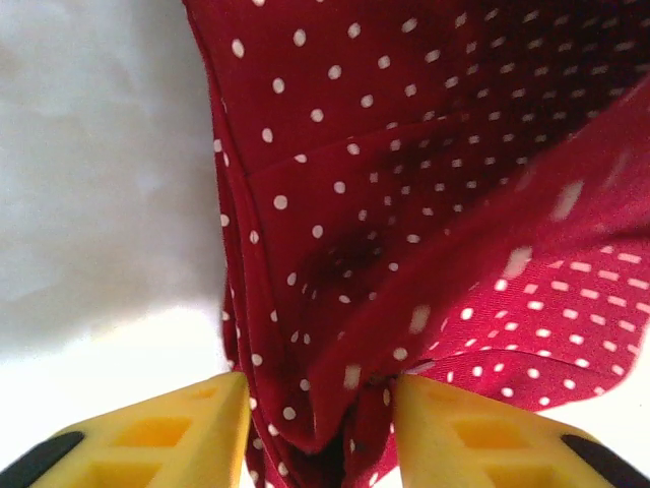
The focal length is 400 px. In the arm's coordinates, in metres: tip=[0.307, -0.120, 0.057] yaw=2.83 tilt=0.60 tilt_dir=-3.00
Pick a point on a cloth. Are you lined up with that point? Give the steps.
Cloth: at (434, 163)
Going straight down, the gripper lands at: (286, 360)
Offset right in the image: about 0.051 m
Offset up in the image: about 0.053 m
Image right, in the arm's axes = (cos(yaw), sin(yaw)) = (cos(2.83), sin(2.83)) = (-0.952, 0.307)
Image up, in the arm's axes = (-sin(yaw), cos(yaw)) = (-0.307, -0.952)
Move = offset right * image right + offset up * image up = 0.051 * (-0.952, 0.307) + 0.053 * (-0.307, -0.952) = (-0.065, -0.035) m
New position = tip + move = (0.307, -0.120) + (-0.065, -0.035) = (0.242, -0.155) m
Length of the move = sqrt((-0.065)^2 + (-0.035)^2) = 0.074 m
Lined up (within 0.02 m)? 0.074 >= 0.02, so no
